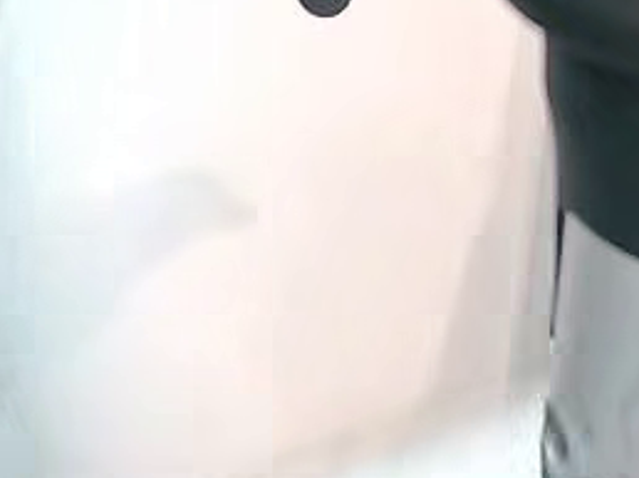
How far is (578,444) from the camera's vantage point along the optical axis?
78mm

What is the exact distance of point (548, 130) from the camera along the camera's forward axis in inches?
9.83

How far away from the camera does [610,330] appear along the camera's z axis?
65 mm

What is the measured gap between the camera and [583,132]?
0.189 ft
